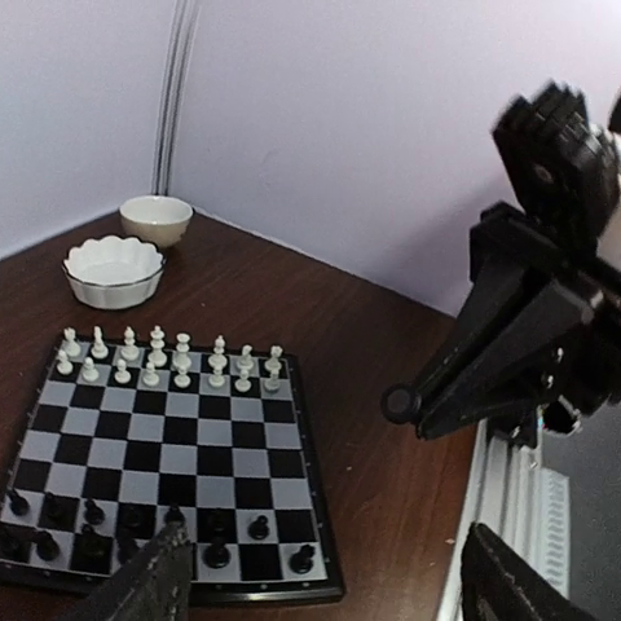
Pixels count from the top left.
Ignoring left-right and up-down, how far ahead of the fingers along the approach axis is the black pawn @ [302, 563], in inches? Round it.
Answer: About 5 inches, forward only.
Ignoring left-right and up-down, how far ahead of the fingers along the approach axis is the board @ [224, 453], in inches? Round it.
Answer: About 9 inches, forward only.
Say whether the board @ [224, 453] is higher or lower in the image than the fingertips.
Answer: The board @ [224, 453] is higher in the image.
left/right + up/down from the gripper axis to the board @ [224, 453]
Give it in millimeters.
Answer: Move 91 millimeters to the left and 168 millimeters down.
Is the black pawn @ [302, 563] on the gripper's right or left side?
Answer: The black pawn @ [302, 563]? left.
